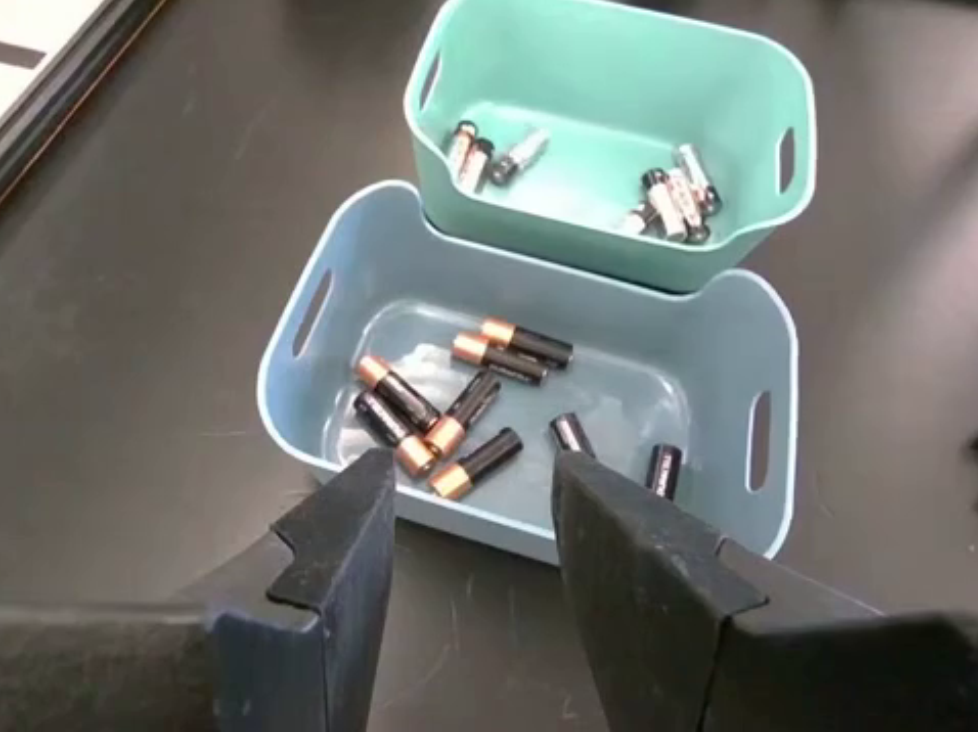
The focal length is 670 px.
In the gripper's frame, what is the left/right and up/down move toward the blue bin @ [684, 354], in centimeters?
The sideways and vertical offset from the gripper's axis to the blue bin @ [684, 354] is 12.2 centimeters to the right and 4.9 centimeters down.
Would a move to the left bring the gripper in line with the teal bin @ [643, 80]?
No.
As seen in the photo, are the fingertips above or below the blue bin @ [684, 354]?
The fingertips appear below the blue bin @ [684, 354] in the photo.
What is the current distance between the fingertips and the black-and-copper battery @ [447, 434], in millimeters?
Roughly 200 millimeters.
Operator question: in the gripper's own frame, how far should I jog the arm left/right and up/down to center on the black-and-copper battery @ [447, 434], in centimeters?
Move the gripper 0.4 centimeters to the right and 7.8 centimeters down.
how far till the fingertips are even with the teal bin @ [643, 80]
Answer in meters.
0.341 meters.
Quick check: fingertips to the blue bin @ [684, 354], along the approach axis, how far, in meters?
Roughly 0.214 meters ahead of the tips.
